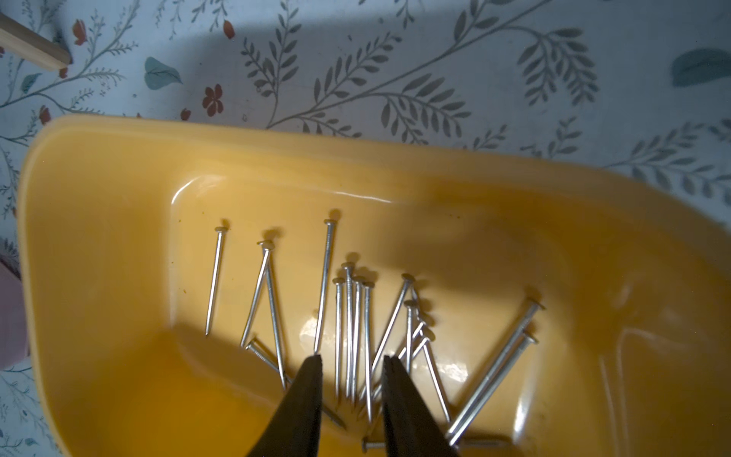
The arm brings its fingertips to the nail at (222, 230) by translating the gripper 8.1 cm to the left, 1.5 cm up and 7.3 cm forward.
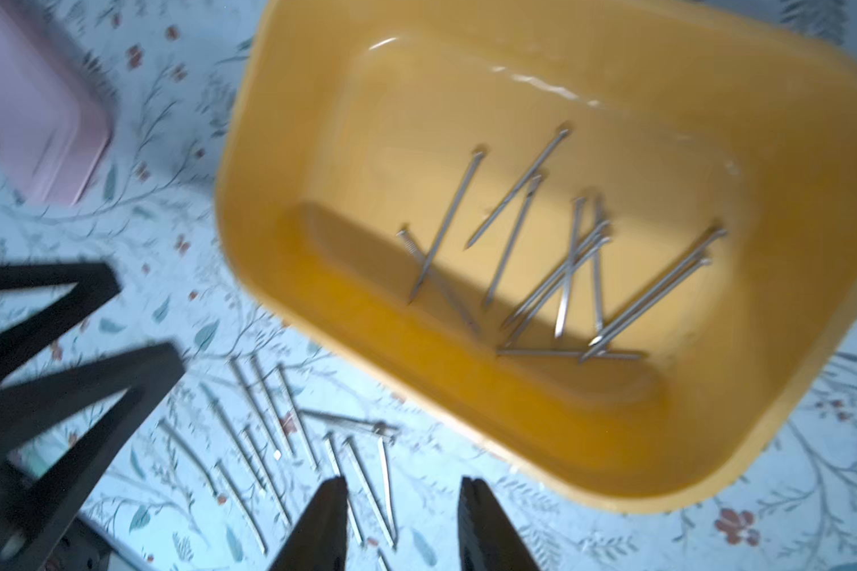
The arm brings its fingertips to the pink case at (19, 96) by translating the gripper 29.8 cm to the left, 7.5 cm up and 25.3 cm forward.
